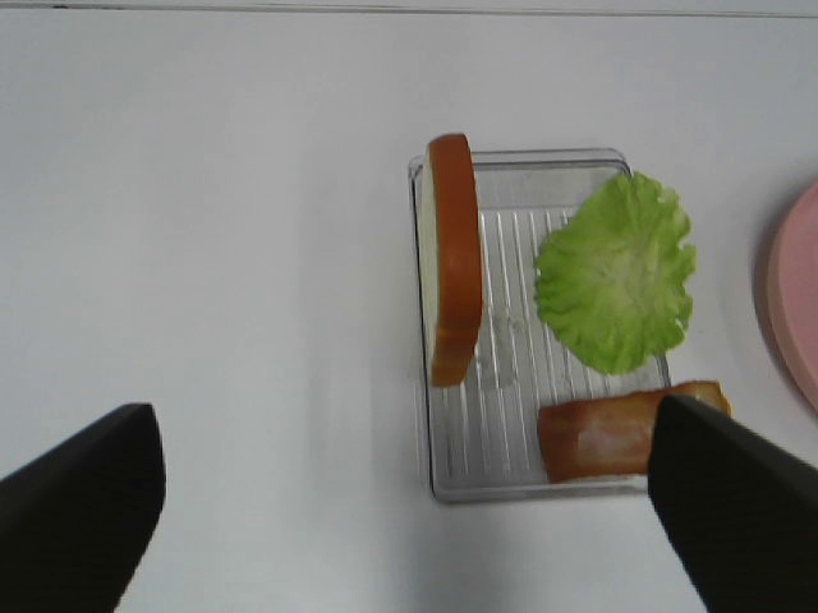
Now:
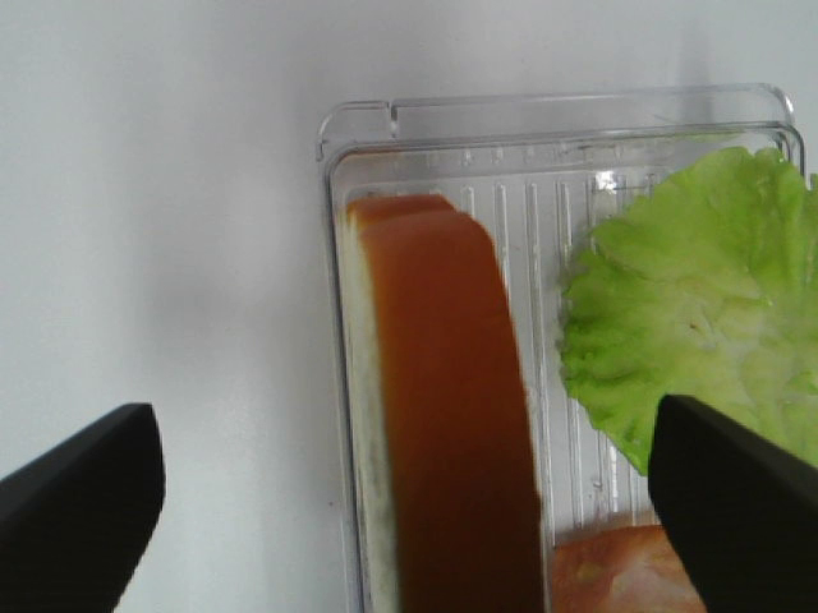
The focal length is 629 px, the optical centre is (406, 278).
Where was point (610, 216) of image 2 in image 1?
[558, 230]
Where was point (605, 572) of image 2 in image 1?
[571, 426]
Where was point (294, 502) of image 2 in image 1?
[387, 373]
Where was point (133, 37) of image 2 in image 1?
[322, 150]
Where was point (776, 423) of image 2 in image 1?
[642, 304]
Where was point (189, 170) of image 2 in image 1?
[343, 205]
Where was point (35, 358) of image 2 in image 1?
[263, 288]
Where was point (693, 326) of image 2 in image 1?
[602, 273]
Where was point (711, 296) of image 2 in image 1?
[607, 254]
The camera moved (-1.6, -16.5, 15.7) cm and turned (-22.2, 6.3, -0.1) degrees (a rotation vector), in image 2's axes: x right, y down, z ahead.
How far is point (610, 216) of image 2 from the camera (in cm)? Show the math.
In image 1: (558, 230)
Lens distortion: small
Without the rotation = (558, 230) rotated by (22.2, -6.3, 0.1) degrees = (499, -32)
Parallax in y = -32 - 216 = -248 px
Pixels from centre = -32 - 278 = -310 px
Depth = (focal length × move down - pixels from centre × move ahead) / parallax = (629 × (-16.5) - (-310) × 15.7) / (-248) = (-10378.5 - (-4867)) / (-248) = -5511.5 / (-248) = 22.2 cm
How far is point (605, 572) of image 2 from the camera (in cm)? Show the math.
In image 1: (571, 426)
Lens distortion: small
Without the rotation = (571, 426) rotated by (22.2, -6.3, 0.1) degrees = (496, 178)
Parallax in y = 178 - 572 = -394 px
Pixels from centre = 178 - 278 = -100 px
Depth = (focal length × move down - pixels from centre × move ahead) / parallax = (629 × (-16.5) - (-100) × 15.7) / (-394) = (-10378.5 - (-1570)) / (-394) = -8808.5 / (-394) = 22.4 cm
